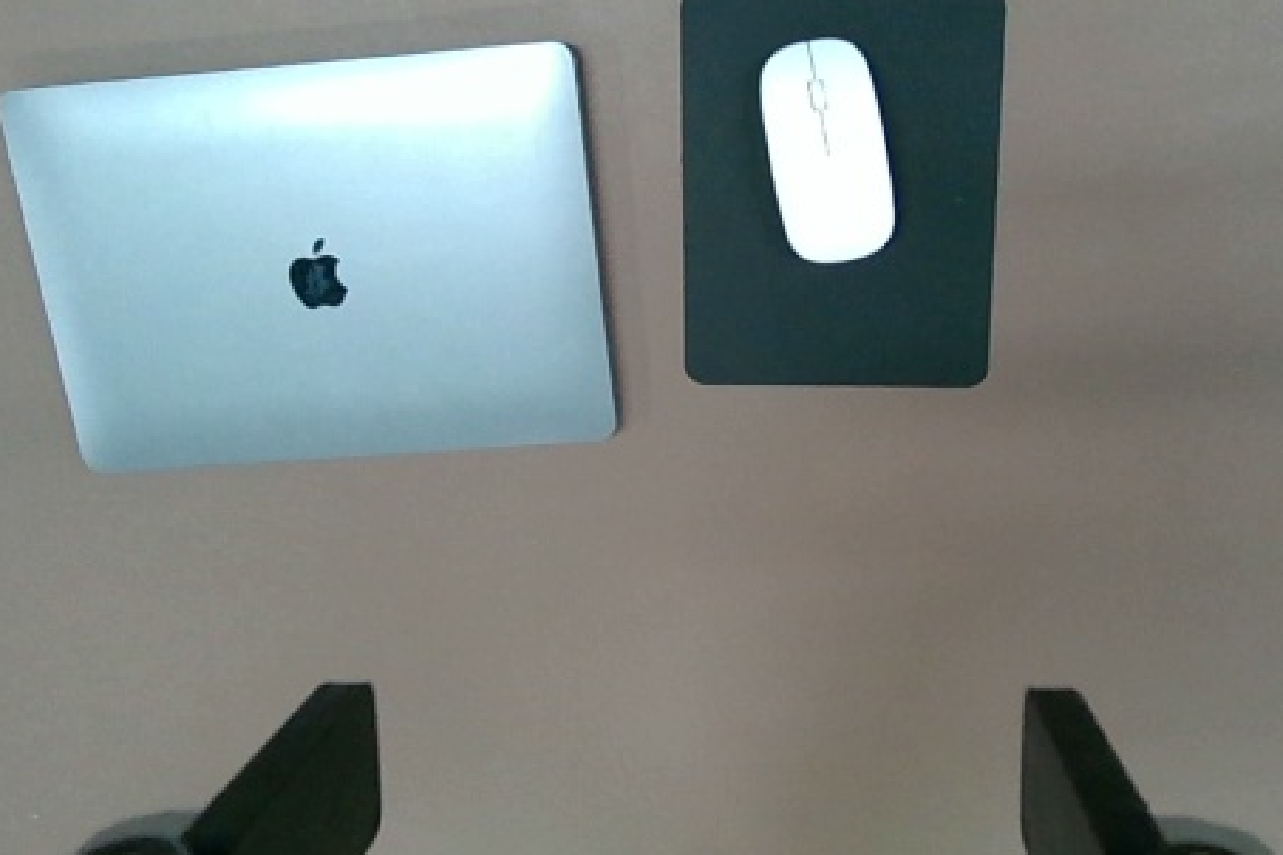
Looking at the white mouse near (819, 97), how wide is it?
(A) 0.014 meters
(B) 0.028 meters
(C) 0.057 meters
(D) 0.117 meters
(C)
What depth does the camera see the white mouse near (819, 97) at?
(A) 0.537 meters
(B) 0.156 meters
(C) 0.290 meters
(A)
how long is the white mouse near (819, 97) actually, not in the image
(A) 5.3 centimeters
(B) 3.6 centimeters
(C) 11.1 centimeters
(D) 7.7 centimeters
(C)
